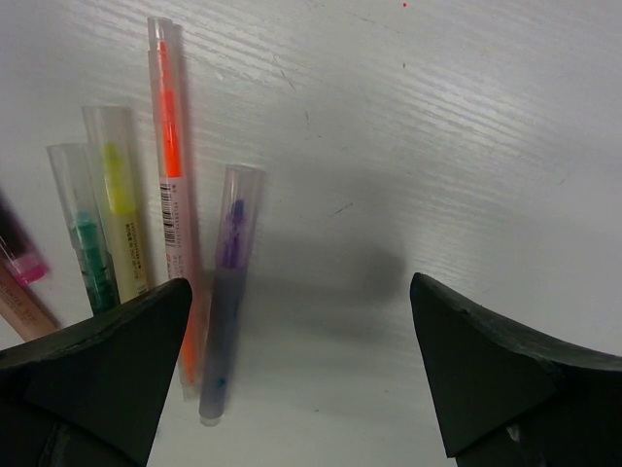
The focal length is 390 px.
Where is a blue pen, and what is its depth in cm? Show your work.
Pixel: (243, 180)
Opposite edges: (212, 294), (242, 297)
Apparent span = √((242 − 212)² + (297 − 294)²) = 30 px
True span ≈ 1.2 cm
Depth = focal length × true span / apparent span = 390 × 1.2 / 30 = 15.6 cm
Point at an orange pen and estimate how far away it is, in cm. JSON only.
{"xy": [162, 31], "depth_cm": 12.8}
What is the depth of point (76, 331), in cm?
9.2
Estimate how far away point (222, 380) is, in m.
0.169
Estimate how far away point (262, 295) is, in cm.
16.1
